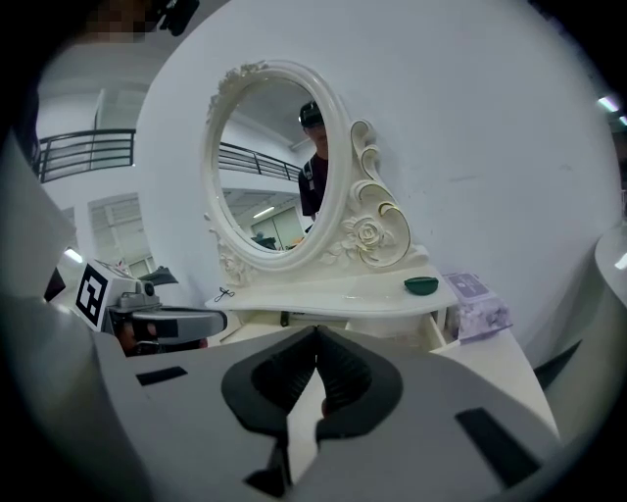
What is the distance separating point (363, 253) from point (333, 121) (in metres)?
0.295

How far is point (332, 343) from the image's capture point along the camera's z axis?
8.5cm

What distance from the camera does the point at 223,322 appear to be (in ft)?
0.468

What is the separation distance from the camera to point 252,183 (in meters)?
3.477

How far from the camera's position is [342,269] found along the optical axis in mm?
361

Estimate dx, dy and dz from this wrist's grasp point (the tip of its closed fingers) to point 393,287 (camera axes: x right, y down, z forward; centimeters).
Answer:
(14.8, 1.0, 14.6)

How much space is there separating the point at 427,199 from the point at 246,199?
14.644 ft

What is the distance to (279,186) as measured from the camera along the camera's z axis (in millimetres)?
4308

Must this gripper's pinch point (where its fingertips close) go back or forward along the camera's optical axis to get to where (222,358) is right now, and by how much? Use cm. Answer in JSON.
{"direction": "back", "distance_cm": 5.7}

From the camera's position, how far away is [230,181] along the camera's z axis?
296.3cm

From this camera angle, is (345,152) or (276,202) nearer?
(345,152)

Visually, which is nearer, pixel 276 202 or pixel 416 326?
pixel 416 326

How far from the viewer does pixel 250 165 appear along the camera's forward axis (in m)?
3.439

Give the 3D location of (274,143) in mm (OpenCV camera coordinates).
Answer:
(-1370, -3592, 4081)

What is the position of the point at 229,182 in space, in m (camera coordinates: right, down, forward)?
(-2.010, -1.639, 2.940)

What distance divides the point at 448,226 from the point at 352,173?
0.806 feet

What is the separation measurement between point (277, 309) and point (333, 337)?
26.8 cm

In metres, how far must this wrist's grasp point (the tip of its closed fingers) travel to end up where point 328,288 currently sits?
0.236

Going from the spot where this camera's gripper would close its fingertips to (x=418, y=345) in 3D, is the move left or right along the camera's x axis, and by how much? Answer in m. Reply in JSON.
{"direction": "right", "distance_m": 0.180}

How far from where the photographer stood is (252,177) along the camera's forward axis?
11.426 feet

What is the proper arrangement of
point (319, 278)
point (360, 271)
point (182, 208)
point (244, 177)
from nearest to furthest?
point (360, 271)
point (319, 278)
point (182, 208)
point (244, 177)

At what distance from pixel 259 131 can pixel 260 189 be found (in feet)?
6.356

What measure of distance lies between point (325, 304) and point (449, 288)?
0.219m

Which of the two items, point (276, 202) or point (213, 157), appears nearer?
point (213, 157)

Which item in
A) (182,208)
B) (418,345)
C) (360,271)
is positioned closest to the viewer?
(418,345)

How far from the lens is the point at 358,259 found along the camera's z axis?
0.335m

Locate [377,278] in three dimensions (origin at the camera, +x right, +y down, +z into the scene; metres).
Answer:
(0.132, 0.055, 0.307)
